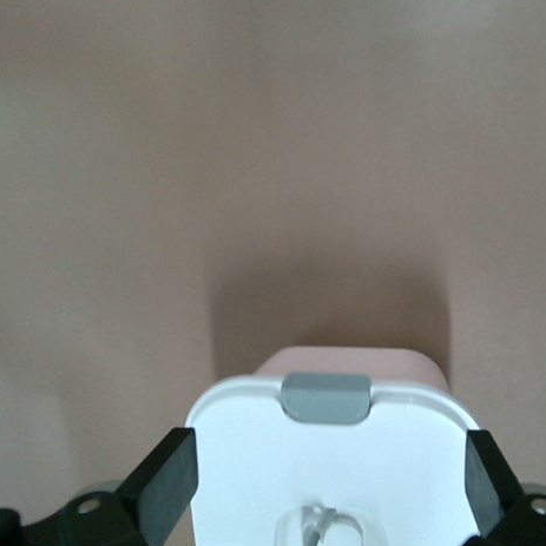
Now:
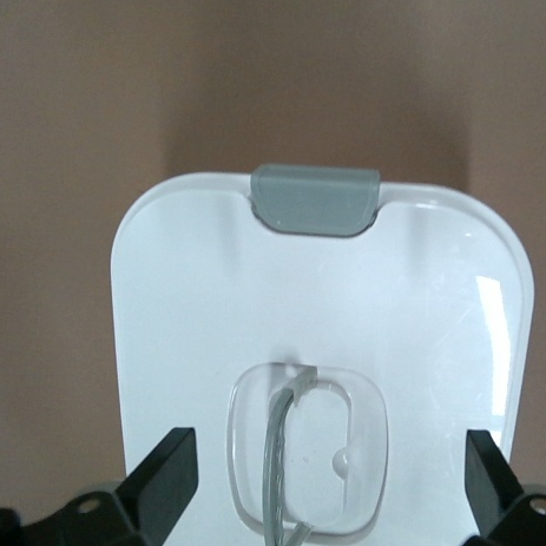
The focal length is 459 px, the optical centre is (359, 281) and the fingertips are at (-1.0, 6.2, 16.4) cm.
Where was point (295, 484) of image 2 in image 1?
out of view
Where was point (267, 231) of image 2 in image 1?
[293, 422]
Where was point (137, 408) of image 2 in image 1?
[206, 544]
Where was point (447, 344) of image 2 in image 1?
[428, 492]
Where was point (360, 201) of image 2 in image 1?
[357, 403]
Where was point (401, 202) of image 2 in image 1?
[387, 401]
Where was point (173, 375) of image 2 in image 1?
[232, 519]
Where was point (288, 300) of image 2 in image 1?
[311, 465]
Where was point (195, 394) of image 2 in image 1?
[248, 531]
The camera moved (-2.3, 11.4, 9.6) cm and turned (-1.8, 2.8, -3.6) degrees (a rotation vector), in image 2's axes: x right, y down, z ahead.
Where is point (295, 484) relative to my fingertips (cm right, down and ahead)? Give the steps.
Match in image 1: out of view, so can't triangulate
Estimated depth: about 28.2 cm
Right of the camera = (x - centre x) * depth / focal length = (295 - 359) * 28.2 / 459 = -3.9 cm
Down from the camera = (y - centre y) * depth / focal length = (484 - 281) * 28.2 / 459 = 12.5 cm
Offset = (right, down, depth) - fingertips = (-3.9, 12.5, 28.2) - (-1.0, 6.2, 16.4) = (-2.9, 6.3, 11.8) cm
Between the fingers? no
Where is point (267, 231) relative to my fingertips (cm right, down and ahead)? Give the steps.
Match in image 1: (293, 422)
Lens distortion: small
With the camera's turn undone = (293, 422) rotated by (1.8, -2.8, 3.6) degrees = (262, 402)
Shift in y = 402 - 231 = 171 px
Pixels from centre = 402 - 281 = 121 px
Depth = (focal length * move down - pixels from centre * move ahead) / shift = (459 * 11.4 - 121 * 9.6) / 171 = (5232.6 - 1161.6) / 171 = 4071 / 171 = 23.8 cm
Right of the camera = (x - centre x) * depth / focal length = (267 - 359) * 23.8 / 459 = -4.8 cm
Down from the camera = (y - centre y) * depth / focal length = (231 - 281) * 23.8 / 459 = -2.6 cm
Offset = (right, down, depth) - fingertips = (-4.8, -2.6, 23.8) - (-1.0, 6.2, 16.4) = (-3.8, -8.8, 7.4) cm
Between the fingers? no
